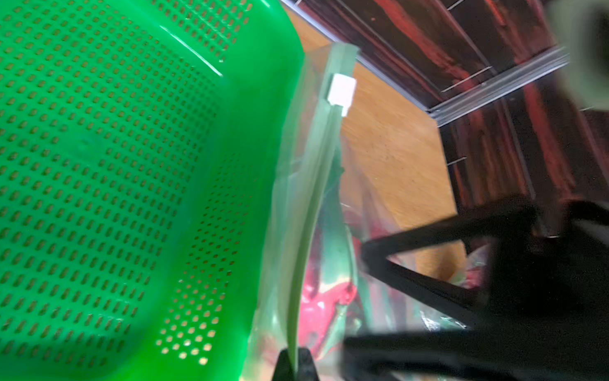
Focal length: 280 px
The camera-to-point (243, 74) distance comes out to 32cm.
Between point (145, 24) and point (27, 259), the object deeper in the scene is point (145, 24).
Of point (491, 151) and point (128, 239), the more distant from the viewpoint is point (491, 151).
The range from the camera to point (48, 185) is 19cm.
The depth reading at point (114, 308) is 20cm.
